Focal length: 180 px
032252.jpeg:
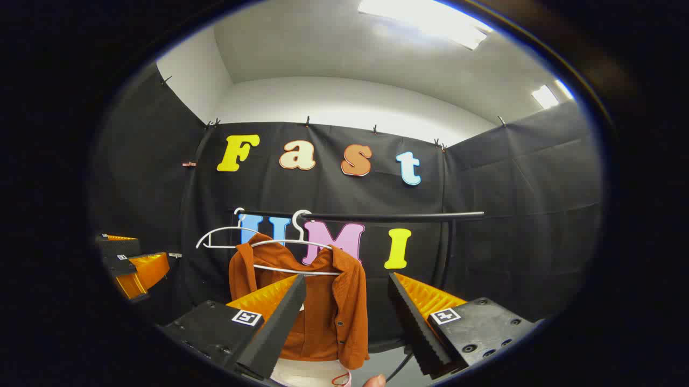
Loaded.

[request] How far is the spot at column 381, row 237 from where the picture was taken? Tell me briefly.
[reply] Its depth is about 1.004 m.
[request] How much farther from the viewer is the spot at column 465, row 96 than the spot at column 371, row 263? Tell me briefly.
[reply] Estimated 0.927 m.
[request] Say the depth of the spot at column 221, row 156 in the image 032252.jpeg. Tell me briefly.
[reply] About 0.929 m.
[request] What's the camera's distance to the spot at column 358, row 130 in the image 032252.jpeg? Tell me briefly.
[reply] 1.226 m from the camera.
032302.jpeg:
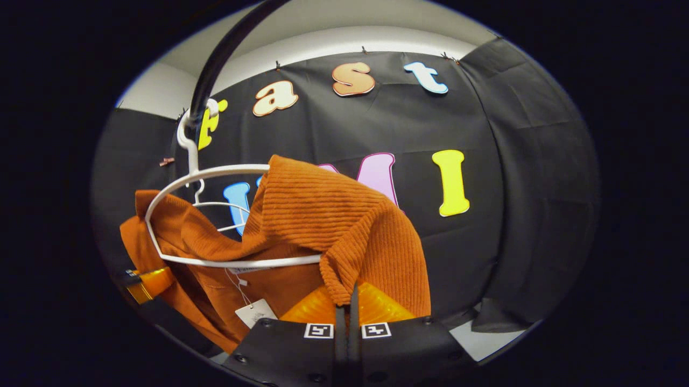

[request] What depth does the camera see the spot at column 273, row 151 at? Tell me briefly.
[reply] Depth: 0.645 m.
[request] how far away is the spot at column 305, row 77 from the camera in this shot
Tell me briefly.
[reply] The depth is 0.650 m.
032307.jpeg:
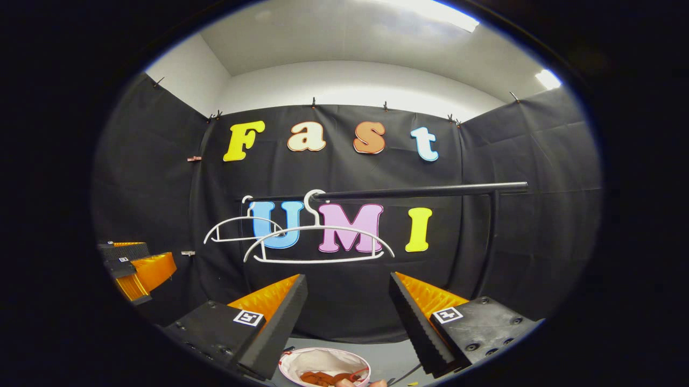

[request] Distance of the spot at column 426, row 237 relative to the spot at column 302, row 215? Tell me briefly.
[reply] About 0.732 m apart.
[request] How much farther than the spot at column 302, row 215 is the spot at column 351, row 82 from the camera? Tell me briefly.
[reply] Just about 0.294 m.
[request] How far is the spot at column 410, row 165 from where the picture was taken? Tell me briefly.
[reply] The spot at column 410, row 165 sits about 1.010 m away.
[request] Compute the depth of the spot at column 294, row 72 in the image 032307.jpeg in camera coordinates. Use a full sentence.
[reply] The camera is 1.161 m from the spot at column 294, row 72 in the image 032307.jpeg.
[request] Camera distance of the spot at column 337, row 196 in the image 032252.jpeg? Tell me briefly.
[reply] Roughly 1.034 m.
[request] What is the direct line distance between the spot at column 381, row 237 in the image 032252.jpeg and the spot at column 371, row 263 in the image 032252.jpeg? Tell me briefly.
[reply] Somewhere around 0.193 m.
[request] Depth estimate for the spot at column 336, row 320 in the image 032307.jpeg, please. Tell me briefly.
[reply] 0.807 m, roughly.
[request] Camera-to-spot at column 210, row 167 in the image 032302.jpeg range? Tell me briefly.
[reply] Around 0.653 m.
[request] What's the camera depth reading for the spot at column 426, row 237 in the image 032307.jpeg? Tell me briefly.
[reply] Approximately 0.936 m.
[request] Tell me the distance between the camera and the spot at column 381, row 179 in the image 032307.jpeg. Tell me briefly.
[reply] Somewhere near 0.979 m.
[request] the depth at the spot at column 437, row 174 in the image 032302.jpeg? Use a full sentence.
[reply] The spot at column 437, row 174 in the image 032302.jpeg sits about 0.611 m away.
